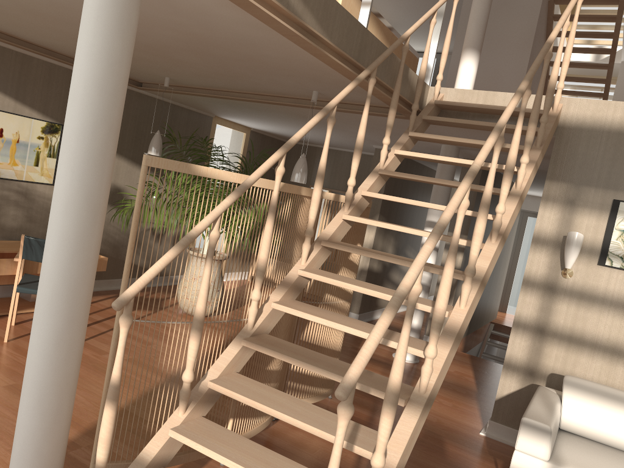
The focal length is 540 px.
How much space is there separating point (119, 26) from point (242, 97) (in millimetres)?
3540

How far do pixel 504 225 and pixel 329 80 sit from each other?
1.80 meters

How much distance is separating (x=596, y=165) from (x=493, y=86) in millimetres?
4274

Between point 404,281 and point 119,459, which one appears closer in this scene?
point 404,281

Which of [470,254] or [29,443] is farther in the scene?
[470,254]

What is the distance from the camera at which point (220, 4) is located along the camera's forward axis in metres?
2.79

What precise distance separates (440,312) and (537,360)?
2312 mm

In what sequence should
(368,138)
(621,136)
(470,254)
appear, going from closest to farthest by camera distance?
(470,254)
(621,136)
(368,138)

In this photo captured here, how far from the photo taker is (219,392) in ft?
8.50

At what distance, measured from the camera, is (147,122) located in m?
6.52

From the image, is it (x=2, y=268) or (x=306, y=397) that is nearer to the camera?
(x=306, y=397)

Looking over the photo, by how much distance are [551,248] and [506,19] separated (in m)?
5.02

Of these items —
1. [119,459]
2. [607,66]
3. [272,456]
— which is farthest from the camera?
[607,66]

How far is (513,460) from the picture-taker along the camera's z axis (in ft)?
10.4

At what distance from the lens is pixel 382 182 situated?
3804 millimetres

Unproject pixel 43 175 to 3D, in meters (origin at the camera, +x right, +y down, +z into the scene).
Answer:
(-2.72, -0.59, 5.48)

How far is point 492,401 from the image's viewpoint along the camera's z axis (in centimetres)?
517

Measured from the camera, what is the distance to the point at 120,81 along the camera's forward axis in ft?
6.76

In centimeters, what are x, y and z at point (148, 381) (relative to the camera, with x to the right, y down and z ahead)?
(-122, 110, 405)

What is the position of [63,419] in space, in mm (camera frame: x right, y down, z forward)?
(-992, 741, 2158)

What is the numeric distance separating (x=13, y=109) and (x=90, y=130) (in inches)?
148

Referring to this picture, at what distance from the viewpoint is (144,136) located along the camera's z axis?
21.4ft

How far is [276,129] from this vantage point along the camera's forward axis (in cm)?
770
